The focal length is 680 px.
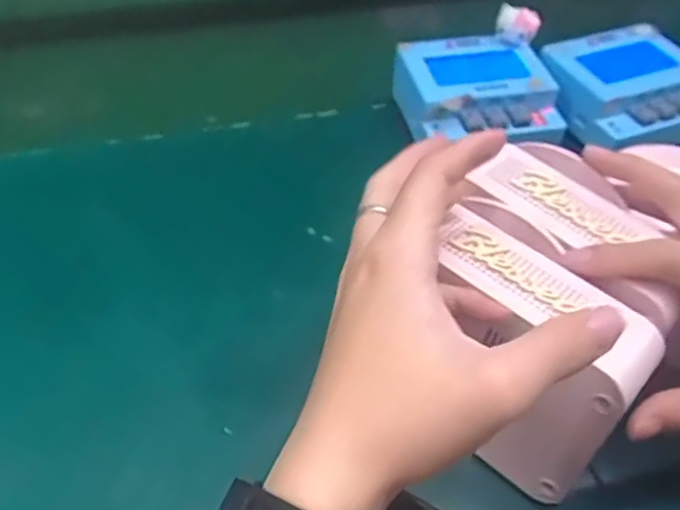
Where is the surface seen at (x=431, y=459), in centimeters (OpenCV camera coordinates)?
(2.8, 6.2, 20.6)

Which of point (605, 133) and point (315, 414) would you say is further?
point (605, 133)

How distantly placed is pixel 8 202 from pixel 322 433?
60.4 cm

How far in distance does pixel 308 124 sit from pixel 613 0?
18.04 inches

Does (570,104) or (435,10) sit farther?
(435,10)

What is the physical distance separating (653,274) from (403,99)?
10.65 inches

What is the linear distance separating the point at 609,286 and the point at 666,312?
0.025 m

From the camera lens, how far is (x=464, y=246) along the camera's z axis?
0.300 m

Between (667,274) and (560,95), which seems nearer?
(667,274)

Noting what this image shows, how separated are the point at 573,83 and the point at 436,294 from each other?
327mm

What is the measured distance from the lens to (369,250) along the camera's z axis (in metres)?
0.238

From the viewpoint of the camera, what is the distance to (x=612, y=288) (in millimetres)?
292

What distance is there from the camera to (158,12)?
26.82 inches

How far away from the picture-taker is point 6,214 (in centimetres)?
71.0

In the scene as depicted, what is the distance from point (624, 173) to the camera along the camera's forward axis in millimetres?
325

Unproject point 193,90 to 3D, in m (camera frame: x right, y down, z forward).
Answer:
(-0.164, -0.184, 0.759)

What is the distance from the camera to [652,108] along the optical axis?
48.0 cm

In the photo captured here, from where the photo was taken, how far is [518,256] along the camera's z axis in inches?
11.70

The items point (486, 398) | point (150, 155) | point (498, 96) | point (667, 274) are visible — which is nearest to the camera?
point (486, 398)

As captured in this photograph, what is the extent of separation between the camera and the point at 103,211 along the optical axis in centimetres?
69.0

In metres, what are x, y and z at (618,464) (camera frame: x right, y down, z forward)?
(0.136, 0.103, 0.333)

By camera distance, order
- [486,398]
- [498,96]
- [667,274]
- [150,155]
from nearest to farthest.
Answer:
[486,398] < [667,274] < [498,96] < [150,155]

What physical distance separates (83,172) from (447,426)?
565mm
